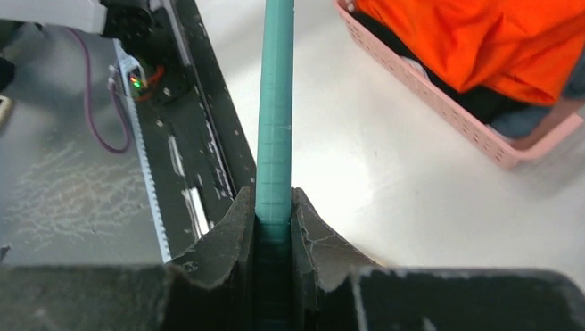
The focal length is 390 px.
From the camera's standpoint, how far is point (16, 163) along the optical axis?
68.7cm

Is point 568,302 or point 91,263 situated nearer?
point 568,302

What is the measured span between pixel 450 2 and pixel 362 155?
0.653ft

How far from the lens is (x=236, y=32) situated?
0.617 meters

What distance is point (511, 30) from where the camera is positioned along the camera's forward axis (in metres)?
0.381

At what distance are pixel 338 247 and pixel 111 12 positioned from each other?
53.9 centimetres

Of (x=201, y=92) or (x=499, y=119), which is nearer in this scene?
(x=499, y=119)

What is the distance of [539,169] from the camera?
1.402ft

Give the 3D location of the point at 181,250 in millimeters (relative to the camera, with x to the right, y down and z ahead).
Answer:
(-154, 117, 531)

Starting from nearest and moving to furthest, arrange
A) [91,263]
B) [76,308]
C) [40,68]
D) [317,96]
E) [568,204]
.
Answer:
[76,308]
[568,204]
[317,96]
[91,263]
[40,68]

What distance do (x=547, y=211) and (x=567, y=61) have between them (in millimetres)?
155

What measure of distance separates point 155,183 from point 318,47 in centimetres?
31.6

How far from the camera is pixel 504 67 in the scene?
15.46 inches

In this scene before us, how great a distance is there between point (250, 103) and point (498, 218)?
13.96 inches

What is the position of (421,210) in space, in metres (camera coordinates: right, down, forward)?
(0.148, 0.051, 0.453)

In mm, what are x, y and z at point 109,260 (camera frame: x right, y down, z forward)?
(-271, 140, 563)

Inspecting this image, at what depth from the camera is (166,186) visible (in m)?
0.568

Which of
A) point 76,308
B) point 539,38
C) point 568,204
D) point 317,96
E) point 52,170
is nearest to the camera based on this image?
point 76,308

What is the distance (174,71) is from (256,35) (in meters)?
0.148

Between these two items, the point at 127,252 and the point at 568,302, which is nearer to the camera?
the point at 568,302

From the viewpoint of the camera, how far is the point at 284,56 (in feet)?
0.415

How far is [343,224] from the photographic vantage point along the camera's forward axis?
0.477m

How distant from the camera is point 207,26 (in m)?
0.641
